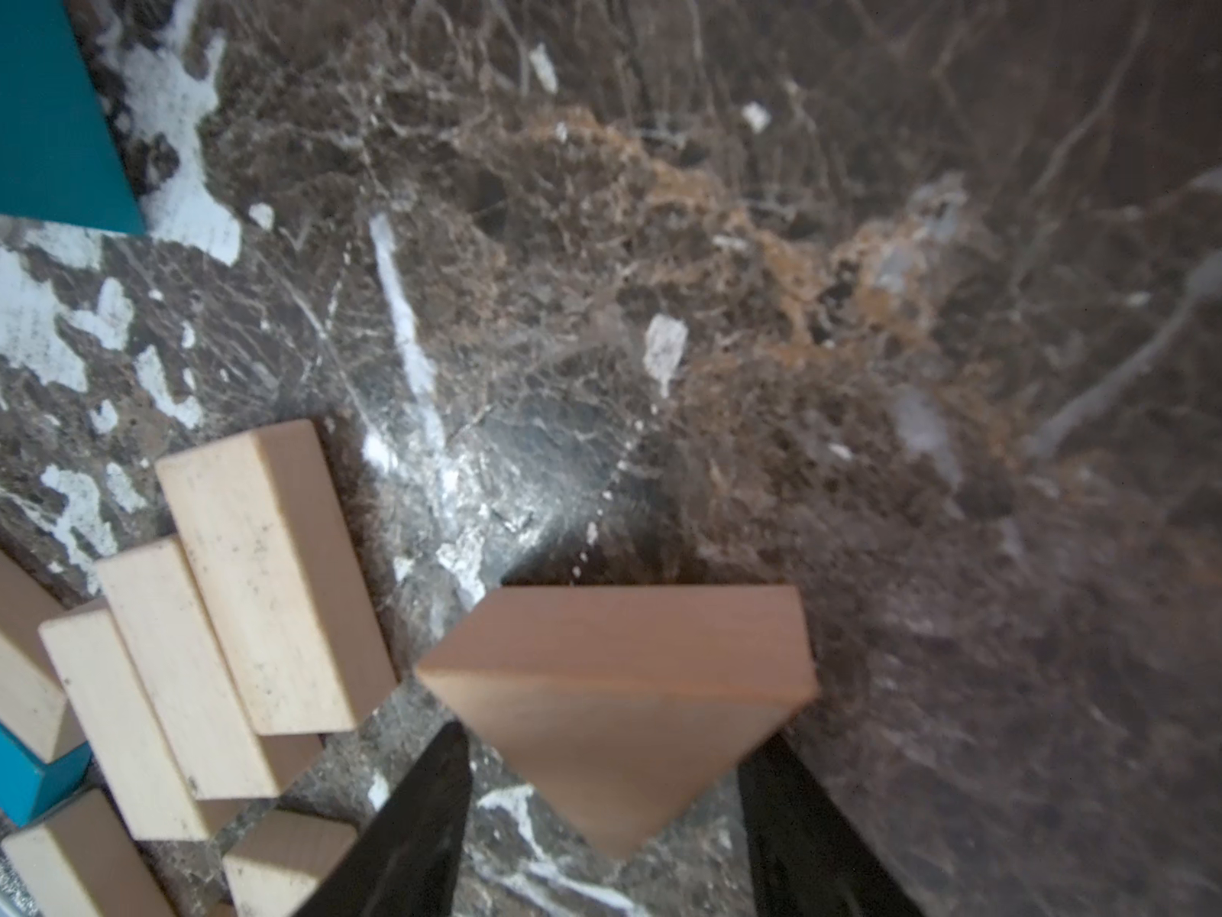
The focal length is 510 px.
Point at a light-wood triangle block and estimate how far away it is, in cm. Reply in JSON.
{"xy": [619, 689], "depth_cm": 6.9}
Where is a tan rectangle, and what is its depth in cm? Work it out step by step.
Pixel: (156, 804)
Endpoints: (53, 620), (198, 840)
Apparent span = sqrt((198 - 53)**2 + (840 - 620)**2) = 263 px
Real span ~ 6.2 cm
Depth = focal length * real span / apparent span = 510 * 6.2 / 263 = 12.0 cm
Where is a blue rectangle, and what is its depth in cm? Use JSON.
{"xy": [24, 785], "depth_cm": 14.7}
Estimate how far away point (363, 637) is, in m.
0.111
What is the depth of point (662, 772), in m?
0.072
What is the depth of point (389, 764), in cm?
12.6
